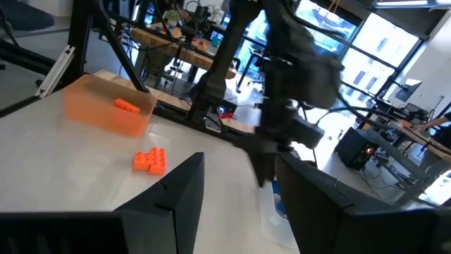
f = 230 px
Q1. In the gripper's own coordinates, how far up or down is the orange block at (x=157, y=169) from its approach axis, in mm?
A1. Down: 191 mm

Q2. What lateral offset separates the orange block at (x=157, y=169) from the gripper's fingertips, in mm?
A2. Left: 145 mm

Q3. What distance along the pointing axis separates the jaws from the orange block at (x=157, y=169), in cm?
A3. 30 cm

